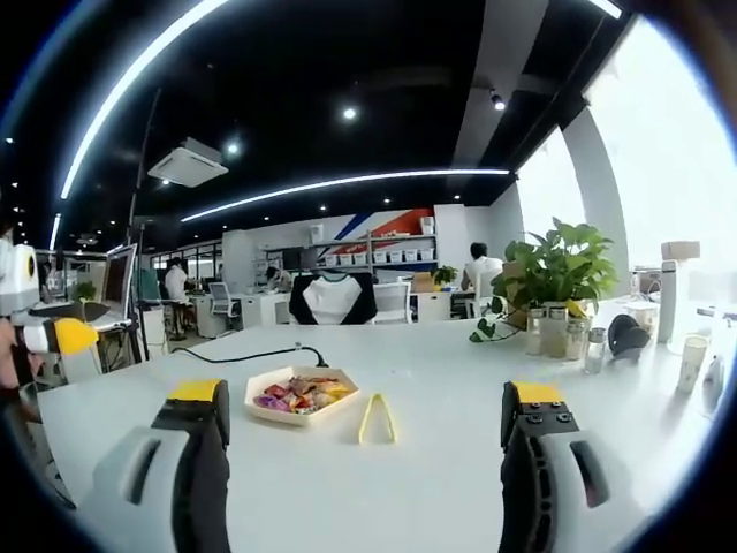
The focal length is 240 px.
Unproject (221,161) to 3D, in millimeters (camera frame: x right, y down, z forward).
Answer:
(-1939, -1520, 2590)

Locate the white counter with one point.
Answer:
[437,485]

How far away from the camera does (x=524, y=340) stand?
1.990 feet

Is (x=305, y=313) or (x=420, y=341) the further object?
(x=305, y=313)

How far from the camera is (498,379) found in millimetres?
402

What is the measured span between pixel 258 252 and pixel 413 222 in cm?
373.6

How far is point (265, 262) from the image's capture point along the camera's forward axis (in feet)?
17.92

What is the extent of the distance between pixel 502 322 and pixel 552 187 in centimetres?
275.0

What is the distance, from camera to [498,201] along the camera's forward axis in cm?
422.9

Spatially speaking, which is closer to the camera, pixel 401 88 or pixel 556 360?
pixel 556 360

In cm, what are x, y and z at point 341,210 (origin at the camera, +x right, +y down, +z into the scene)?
(-54.7, -146.2, 536.4)

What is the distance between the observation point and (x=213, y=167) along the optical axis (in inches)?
96.60

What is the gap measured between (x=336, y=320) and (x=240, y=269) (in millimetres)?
5013

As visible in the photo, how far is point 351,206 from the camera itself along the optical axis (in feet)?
17.31

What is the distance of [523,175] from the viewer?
307.1 cm

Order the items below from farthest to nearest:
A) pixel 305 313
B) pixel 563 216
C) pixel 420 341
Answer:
1. pixel 563 216
2. pixel 305 313
3. pixel 420 341

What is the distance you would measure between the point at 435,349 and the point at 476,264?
1985mm

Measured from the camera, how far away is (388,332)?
93.2 centimetres
